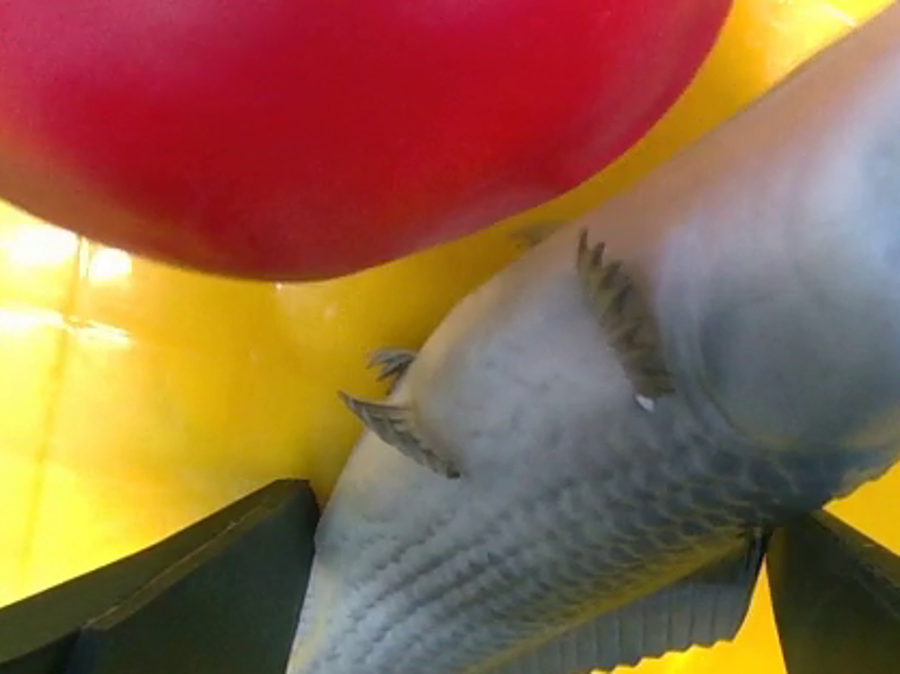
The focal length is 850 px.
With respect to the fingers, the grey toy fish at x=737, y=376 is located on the right.
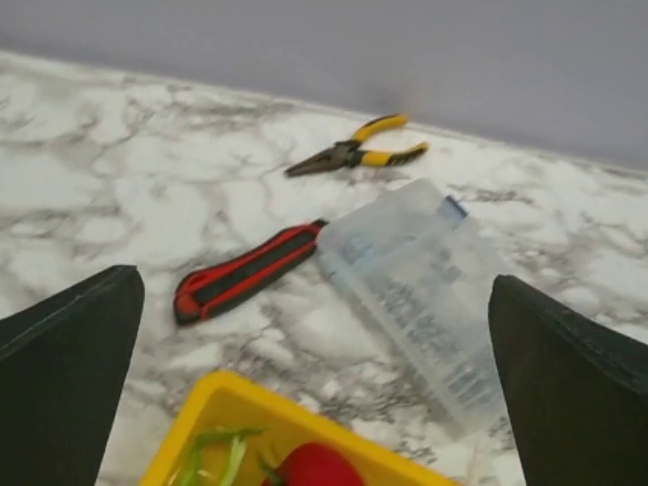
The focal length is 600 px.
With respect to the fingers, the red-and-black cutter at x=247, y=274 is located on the left.
